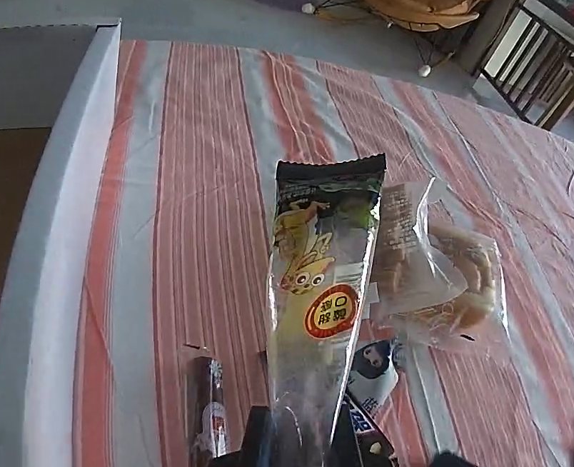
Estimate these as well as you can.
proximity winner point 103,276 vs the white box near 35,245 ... The white box near 35,245
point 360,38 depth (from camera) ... 82 in
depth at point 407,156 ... 18 in
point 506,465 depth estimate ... 10 in
